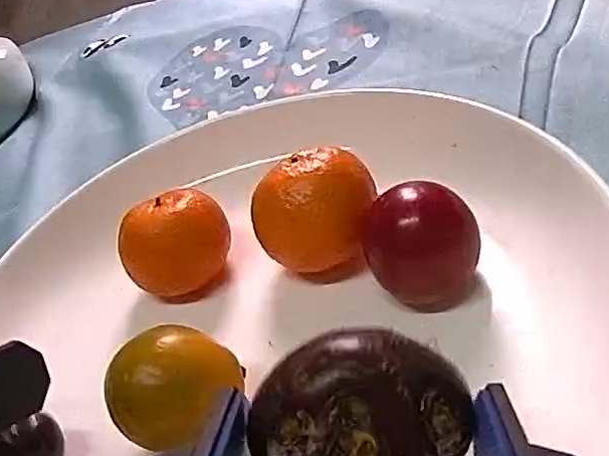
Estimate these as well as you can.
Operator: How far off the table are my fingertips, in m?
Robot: 0.049
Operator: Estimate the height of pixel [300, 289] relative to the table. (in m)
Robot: 0.000
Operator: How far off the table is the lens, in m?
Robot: 0.161
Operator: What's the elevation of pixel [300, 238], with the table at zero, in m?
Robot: 0.024
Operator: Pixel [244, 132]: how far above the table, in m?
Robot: 0.021
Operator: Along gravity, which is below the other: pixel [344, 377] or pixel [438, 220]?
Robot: pixel [438, 220]
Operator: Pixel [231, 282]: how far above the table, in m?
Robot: 0.000
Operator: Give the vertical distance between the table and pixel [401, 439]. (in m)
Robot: 0.064
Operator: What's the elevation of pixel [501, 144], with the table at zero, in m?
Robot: 0.020
